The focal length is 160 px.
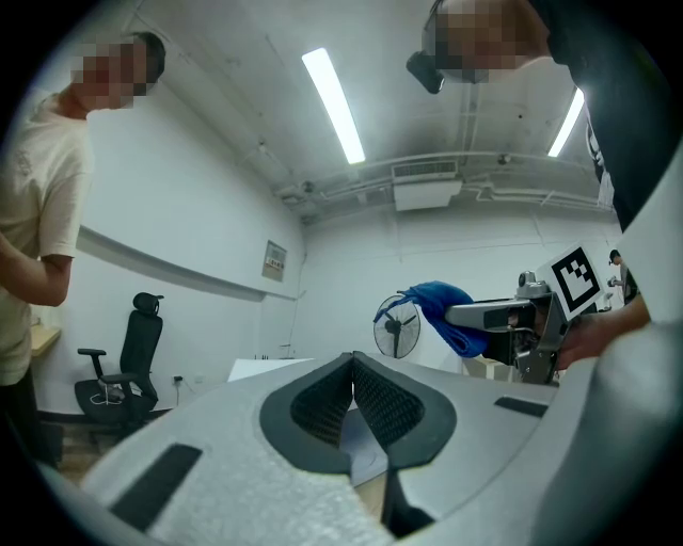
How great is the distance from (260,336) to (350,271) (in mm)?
1675

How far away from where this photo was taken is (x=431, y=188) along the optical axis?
1963 millimetres

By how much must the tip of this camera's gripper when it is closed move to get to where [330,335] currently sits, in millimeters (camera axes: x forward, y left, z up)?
(2305, 253, -921)

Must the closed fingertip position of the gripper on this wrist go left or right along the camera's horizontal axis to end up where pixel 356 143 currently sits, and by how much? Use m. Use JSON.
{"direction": "right", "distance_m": 0.105}

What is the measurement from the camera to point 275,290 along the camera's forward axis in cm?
232.5

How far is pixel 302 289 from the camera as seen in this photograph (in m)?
2.804

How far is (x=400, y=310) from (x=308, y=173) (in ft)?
7.986

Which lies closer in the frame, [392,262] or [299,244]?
[392,262]

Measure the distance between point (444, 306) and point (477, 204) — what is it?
327.2 centimetres

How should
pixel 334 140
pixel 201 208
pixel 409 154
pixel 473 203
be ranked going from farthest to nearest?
1. pixel 473 203
2. pixel 409 154
3. pixel 334 140
4. pixel 201 208

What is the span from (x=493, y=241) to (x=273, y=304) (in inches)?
141.41

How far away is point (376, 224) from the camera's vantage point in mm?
2746

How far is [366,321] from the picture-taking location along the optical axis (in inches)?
91.76

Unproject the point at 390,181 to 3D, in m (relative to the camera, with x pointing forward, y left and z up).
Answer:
(2.259, -0.679, 1.414)

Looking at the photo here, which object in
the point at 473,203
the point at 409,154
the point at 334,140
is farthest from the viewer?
the point at 473,203

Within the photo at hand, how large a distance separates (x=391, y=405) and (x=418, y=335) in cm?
228.0

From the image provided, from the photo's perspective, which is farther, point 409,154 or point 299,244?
point 299,244

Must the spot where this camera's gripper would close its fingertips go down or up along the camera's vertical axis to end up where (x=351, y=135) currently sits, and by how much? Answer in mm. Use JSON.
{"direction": "up", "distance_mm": 1435}

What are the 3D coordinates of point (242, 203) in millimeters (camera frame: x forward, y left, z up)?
(1793, 1339, 910)

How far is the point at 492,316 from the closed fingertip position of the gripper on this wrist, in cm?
14.1

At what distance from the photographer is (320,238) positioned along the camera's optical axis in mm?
3020

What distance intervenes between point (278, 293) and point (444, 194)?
9.622 ft

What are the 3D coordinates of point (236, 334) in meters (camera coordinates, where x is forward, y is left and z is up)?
(1.709, 1.358, -0.762)

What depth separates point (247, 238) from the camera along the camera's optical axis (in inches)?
73.81

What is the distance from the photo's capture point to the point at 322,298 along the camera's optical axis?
104.04 inches

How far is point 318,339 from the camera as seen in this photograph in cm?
244.3

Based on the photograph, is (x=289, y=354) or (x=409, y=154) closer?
(x=409, y=154)
